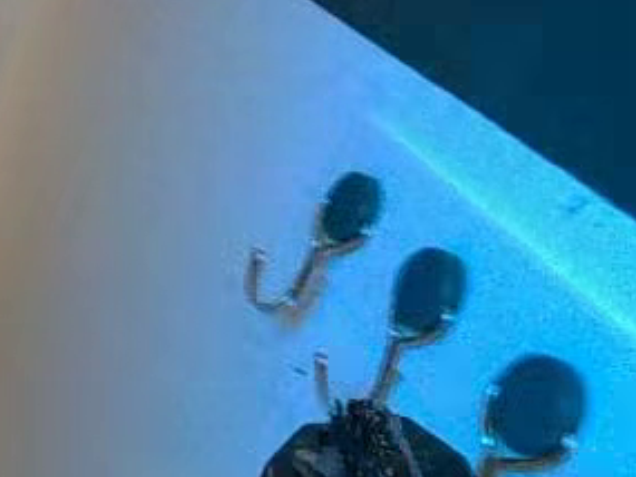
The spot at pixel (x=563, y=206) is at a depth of 134 mm.
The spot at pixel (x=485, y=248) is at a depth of 143 mm.
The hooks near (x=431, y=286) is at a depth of 150 mm.
